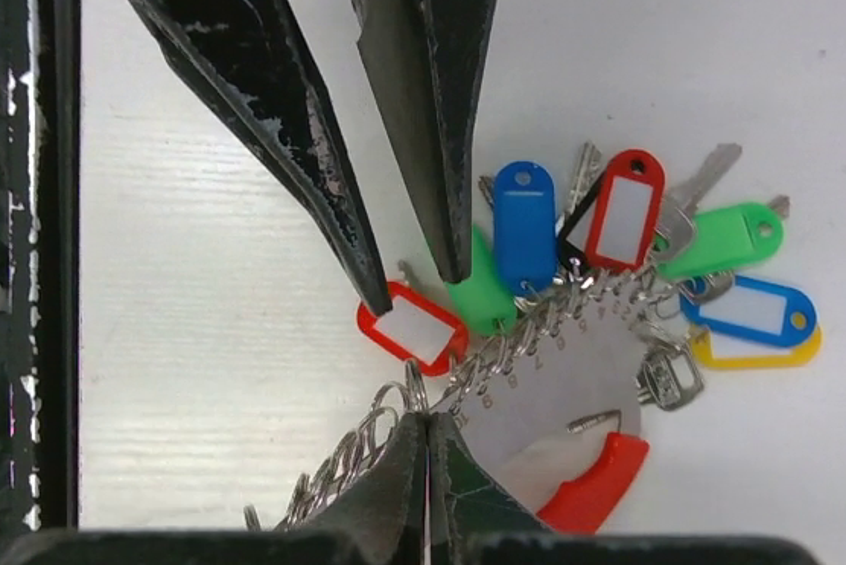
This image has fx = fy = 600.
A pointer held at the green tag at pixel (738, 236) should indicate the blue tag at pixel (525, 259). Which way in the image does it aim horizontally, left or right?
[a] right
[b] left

[b] left

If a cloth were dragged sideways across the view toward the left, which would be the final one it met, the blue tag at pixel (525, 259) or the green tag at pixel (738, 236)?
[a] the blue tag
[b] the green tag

[a] the blue tag

